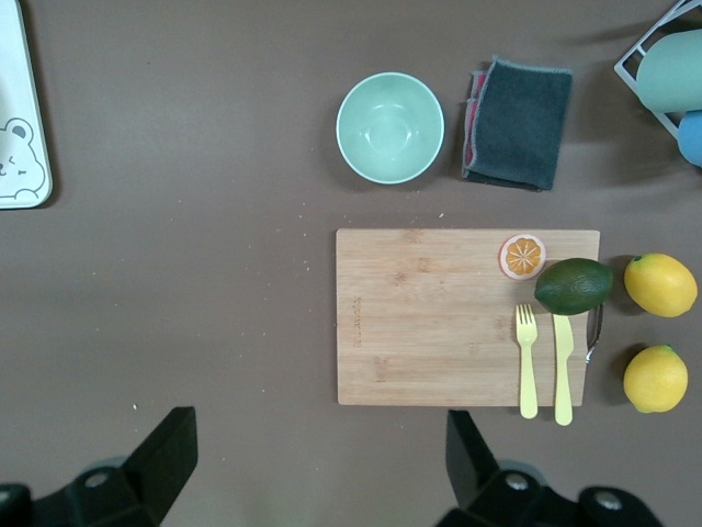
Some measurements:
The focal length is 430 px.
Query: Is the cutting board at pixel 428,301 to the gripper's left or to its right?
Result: Pretty sure it's right.
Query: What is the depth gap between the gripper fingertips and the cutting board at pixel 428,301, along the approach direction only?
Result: Around 37.9 centimetres to go.
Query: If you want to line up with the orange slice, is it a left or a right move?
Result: The orange slice? right.
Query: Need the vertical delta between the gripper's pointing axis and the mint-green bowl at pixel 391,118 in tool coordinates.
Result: 19.4 centimetres up in the wrist view.
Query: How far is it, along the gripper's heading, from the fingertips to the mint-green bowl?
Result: Approx. 36.5 centimetres.
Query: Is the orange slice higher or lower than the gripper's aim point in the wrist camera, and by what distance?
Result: Nudge it 3.3 centimetres up.
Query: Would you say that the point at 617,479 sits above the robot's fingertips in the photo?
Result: No.
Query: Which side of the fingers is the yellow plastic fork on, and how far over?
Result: 23.5 centimetres to the right or so.
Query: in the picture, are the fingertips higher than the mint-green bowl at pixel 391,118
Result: No.
